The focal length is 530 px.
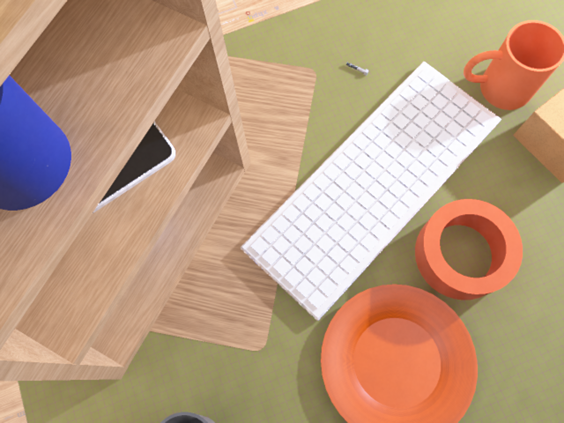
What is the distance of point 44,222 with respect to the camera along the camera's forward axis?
0.36m

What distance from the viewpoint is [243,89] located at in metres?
0.73

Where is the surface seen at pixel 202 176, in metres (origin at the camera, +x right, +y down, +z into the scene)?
(-0.102, -0.045, 0.679)

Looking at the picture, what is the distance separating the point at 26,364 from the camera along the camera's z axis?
1.289 feet

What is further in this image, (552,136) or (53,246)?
(552,136)

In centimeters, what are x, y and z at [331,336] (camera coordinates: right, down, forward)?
(5.8, 14.6, 61.7)

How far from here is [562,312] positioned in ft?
2.07

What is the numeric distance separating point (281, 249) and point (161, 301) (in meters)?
0.16

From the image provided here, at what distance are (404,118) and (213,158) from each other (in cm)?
25.6

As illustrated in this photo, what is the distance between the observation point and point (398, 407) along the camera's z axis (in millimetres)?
601

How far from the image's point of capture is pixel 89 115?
0.38 meters

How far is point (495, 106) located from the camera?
71.3 cm

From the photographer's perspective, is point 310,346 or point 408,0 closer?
point 310,346

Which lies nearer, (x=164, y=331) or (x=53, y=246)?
(x=53, y=246)

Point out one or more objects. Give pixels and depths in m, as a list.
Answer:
- plate (398, 359): 0.616 m
- mug (513, 77): 0.648 m
- keyboard (369, 189): 0.665 m

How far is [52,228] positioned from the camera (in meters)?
0.36

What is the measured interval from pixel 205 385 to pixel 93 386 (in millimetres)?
132

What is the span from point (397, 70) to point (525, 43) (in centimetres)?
16.5
